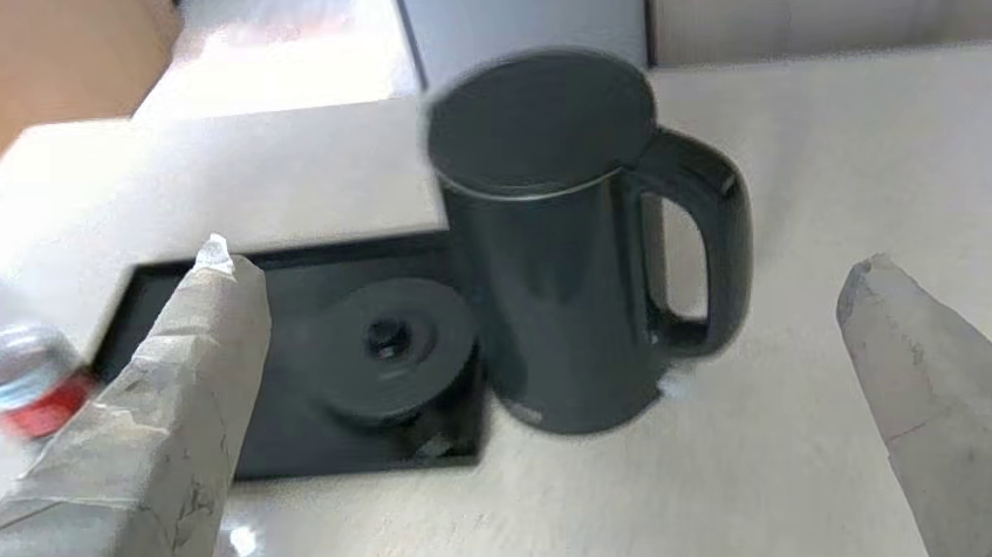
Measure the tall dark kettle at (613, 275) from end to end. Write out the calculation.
Actual size ≈ 22.6 cm
Edge pixels: (556, 50), (646, 405)
Apparent size = √((646 - 556)² + (405 - 50)²) = 366 px
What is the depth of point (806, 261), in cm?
59.9
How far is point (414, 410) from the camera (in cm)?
54.4
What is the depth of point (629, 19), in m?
1.747
